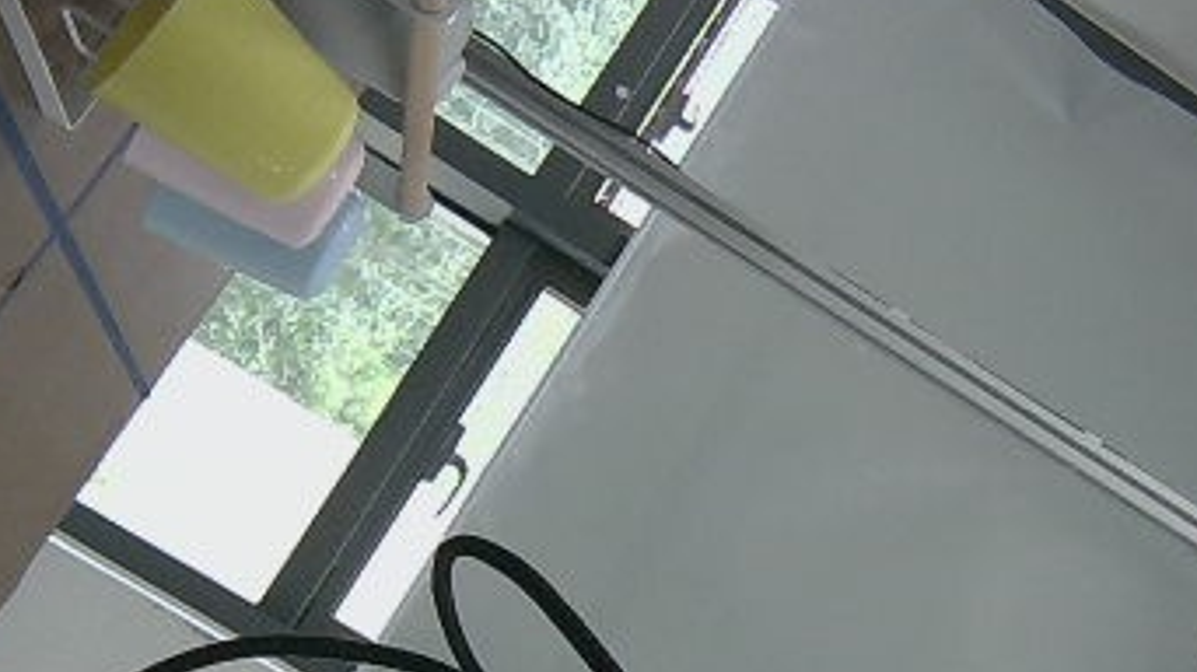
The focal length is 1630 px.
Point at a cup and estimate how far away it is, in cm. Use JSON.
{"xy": [204, 64], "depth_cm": 60.7}
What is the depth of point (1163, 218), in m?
2.92
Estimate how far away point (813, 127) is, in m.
2.80
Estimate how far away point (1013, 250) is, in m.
2.86
